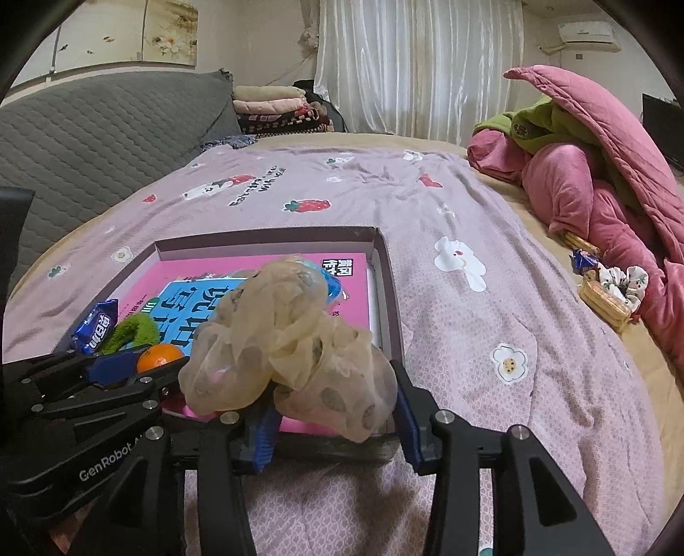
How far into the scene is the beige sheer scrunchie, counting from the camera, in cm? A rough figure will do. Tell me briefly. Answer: Estimated at 9cm.
